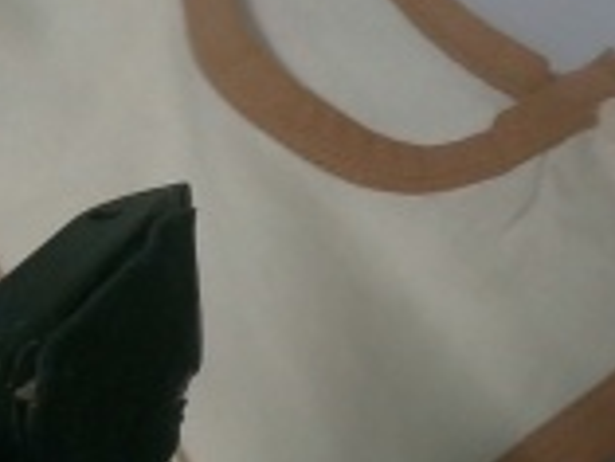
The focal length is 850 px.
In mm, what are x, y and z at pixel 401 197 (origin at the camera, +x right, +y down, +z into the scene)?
(19, -7, 167)

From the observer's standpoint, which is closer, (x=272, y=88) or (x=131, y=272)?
(x=131, y=272)

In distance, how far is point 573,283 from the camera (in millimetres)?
153

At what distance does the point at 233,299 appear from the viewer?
0.534ft

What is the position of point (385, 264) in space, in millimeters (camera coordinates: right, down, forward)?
(15, 6, 161)

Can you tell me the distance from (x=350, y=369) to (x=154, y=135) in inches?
2.60

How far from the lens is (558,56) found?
17.6 cm

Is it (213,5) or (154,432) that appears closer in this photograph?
(154,432)

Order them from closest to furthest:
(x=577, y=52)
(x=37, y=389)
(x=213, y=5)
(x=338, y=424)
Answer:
(x=37, y=389) → (x=338, y=424) → (x=577, y=52) → (x=213, y=5)

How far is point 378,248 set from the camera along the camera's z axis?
16.3cm

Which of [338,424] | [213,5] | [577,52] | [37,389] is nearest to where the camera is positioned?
[37,389]

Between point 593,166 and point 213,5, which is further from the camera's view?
point 213,5

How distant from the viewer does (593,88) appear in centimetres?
16.9

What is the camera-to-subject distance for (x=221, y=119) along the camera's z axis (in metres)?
0.182

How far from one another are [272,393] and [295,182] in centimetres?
4.3

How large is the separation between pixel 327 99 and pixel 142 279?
10.4 cm

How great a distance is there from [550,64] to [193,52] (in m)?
0.077

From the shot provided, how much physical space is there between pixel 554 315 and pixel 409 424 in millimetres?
32

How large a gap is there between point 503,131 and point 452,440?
6.3 cm

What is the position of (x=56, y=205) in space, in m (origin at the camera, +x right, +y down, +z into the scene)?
(-0.048, -0.005, 0.178)

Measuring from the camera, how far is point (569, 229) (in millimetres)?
157

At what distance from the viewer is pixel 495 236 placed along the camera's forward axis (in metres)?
0.160

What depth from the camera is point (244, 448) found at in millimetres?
150
